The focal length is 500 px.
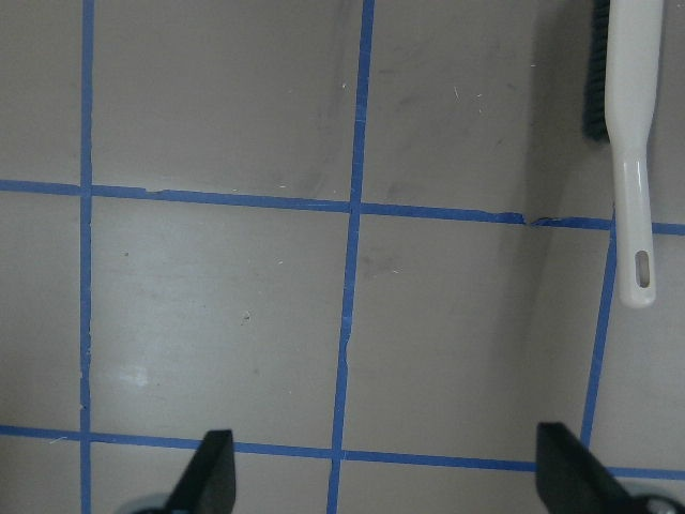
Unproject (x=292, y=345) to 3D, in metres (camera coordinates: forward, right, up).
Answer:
(0.470, -0.048, -0.082)

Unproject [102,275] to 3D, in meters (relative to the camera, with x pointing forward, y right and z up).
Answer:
(0.461, -0.225, -0.016)

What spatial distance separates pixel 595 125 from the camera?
43.7 centimetres

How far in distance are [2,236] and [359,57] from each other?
1.193ft

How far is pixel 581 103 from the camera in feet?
1.429

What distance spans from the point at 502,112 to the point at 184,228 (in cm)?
30.3

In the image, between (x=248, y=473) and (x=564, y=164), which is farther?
(x=248, y=473)

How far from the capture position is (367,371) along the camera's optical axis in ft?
1.551

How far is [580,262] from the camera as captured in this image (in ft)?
1.496

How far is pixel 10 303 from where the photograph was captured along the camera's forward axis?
0.466 meters

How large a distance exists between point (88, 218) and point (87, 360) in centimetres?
13.5

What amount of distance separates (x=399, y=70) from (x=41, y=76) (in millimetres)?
315

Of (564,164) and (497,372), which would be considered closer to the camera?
(564,164)

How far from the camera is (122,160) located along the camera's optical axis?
1.462 feet

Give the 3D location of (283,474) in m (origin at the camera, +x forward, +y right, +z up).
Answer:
(0.489, -0.060, -0.213)

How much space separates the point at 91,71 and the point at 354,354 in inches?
13.66

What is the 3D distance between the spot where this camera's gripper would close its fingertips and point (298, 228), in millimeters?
310

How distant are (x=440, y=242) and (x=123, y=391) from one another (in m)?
0.333

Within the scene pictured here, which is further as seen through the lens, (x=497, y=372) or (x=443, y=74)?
(x=497, y=372)

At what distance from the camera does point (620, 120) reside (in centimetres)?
38.2

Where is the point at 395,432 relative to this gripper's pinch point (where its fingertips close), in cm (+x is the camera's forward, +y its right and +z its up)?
(32.1, 3.8, -11.0)

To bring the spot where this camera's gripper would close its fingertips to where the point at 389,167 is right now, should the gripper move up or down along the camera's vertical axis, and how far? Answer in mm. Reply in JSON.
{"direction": "up", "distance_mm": 140}

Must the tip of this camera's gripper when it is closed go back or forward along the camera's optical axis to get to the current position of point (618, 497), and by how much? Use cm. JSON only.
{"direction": "back", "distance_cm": 5.1}

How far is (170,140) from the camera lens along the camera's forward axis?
1.453ft

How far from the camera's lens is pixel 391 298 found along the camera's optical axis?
0.462m
